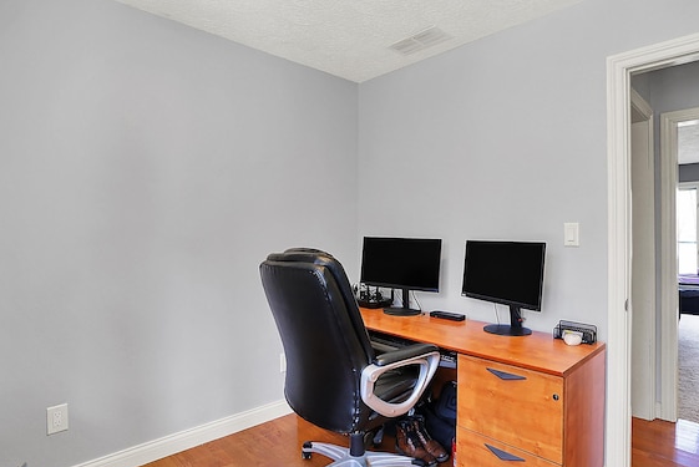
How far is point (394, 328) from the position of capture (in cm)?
243

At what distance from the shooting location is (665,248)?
277cm

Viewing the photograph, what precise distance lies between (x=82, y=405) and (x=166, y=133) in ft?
4.81

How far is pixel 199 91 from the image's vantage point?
2570mm

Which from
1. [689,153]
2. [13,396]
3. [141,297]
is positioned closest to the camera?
[13,396]

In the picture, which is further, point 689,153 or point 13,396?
point 689,153

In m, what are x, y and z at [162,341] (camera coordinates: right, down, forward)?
(-1.04, 0.60, 2.43)

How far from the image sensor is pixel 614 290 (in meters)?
2.04

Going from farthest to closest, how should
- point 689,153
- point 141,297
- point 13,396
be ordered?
point 689,153, point 141,297, point 13,396

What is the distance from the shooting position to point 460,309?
2.74 metres

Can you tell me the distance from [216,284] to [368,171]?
1.46m

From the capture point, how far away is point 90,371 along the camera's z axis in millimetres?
2189

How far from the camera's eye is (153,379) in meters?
2.40

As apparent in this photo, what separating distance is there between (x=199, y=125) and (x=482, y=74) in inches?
69.3

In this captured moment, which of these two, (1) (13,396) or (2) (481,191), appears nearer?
(1) (13,396)

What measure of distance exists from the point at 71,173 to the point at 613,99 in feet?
8.79

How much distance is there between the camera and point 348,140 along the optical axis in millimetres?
3399

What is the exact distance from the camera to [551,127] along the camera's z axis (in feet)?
7.51

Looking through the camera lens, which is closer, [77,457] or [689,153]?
[77,457]

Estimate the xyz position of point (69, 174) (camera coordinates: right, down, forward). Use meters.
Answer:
(-1.36, -0.29, 2.12)

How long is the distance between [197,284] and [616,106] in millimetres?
2449

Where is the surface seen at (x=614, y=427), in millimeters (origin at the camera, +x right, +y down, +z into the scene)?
(1284, 939, 2031)

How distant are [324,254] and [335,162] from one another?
1.73 m
